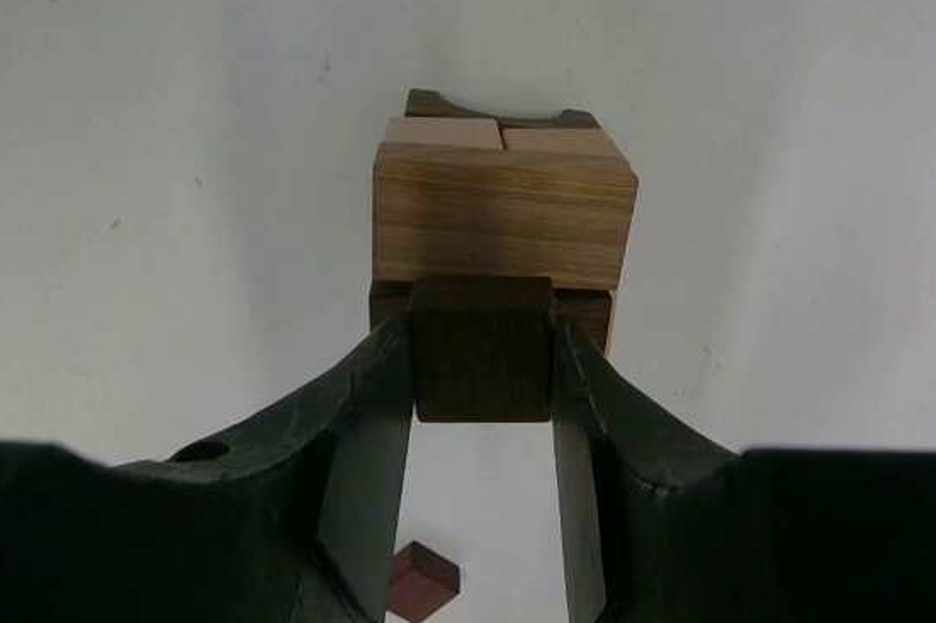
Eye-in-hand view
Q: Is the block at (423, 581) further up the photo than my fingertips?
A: no
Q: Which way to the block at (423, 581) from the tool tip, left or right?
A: left
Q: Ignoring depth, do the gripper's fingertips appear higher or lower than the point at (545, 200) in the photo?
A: lower
